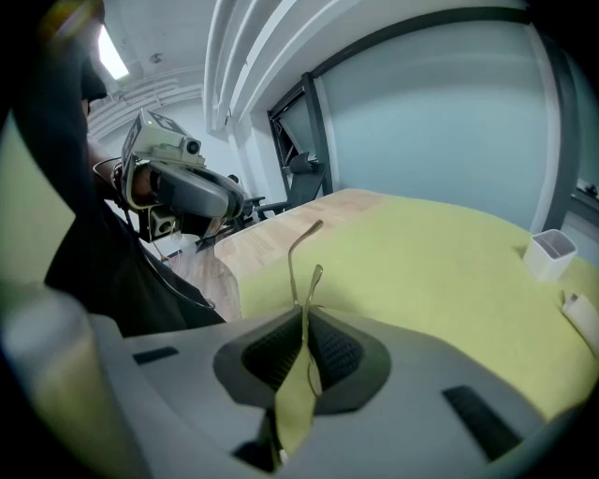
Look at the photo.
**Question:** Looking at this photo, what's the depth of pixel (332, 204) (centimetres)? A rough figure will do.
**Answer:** roughly 60 centimetres

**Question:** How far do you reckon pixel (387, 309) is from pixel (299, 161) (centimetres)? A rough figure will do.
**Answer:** roughly 121 centimetres

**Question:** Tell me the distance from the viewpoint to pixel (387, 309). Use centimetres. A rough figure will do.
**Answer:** roughly 17 centimetres

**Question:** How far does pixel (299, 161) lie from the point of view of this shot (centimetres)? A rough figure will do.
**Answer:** roughly 111 centimetres

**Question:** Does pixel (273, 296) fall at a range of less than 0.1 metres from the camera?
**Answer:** no

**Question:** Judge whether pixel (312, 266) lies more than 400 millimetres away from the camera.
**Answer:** no

